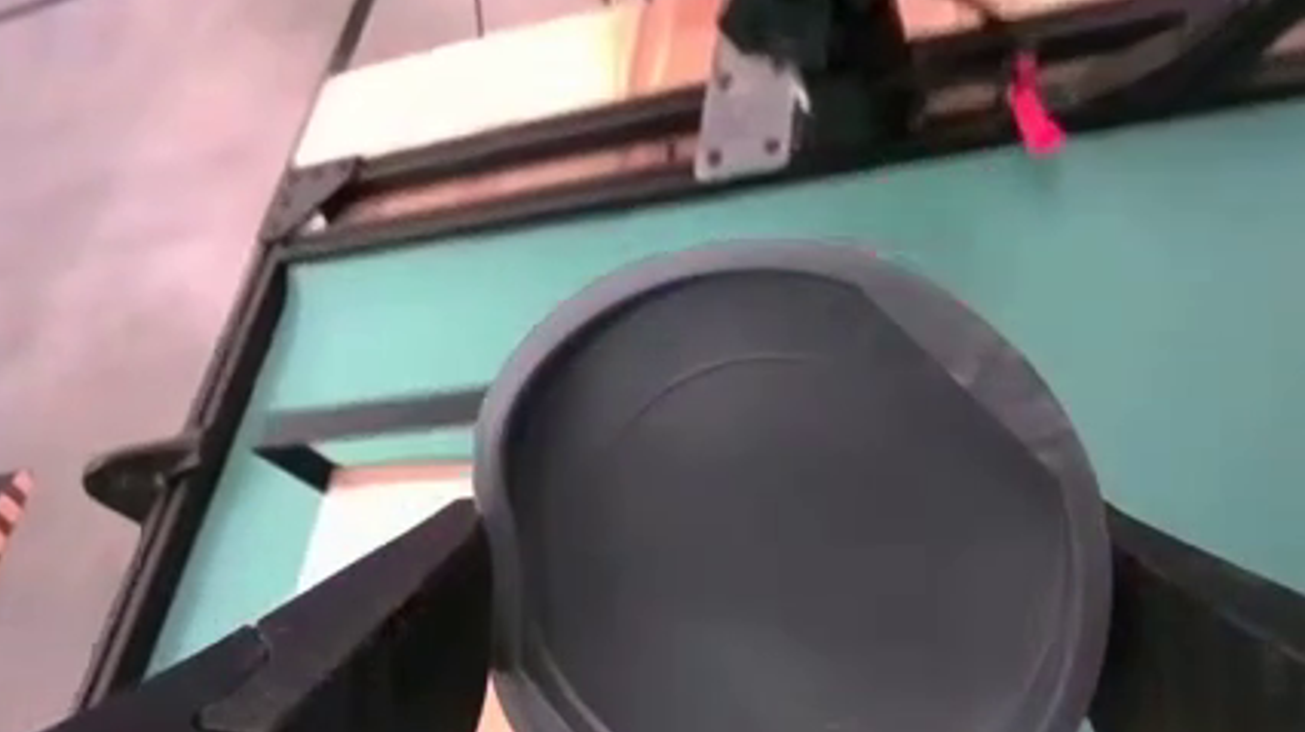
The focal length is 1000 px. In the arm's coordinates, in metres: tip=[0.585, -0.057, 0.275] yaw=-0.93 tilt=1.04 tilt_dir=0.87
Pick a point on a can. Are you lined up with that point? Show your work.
Can: pixel (788, 562)
Spot straight below the gripper: (780, 543)
Gap right in the image ≈ 0.001 m
Gap up in the image ≈ -0.005 m
Image right, in the arm's axes = (cos(yaw), sin(yaw)) = (cos(-0.93), sin(-0.93)) = (0.598, -0.802)
Image up, in the arm's axes = (-sin(yaw), cos(yaw)) = (0.802, 0.598)
Move = gap right * image right + gap up * image up = 0.001 * (0.598, -0.802) + (-0.005) * (0.802, 0.598) = (-0.003, -0.004) m
Target = tip + move = (0.585, -0.057) + (-0.003, -0.004) = (0.582, -0.061) m
Distance to move = sqrt((-0.003)^2 + (-0.004)^2) = 0.005 m
Lined up (within 0.02 m)? 0.005 < 0.02, so yes
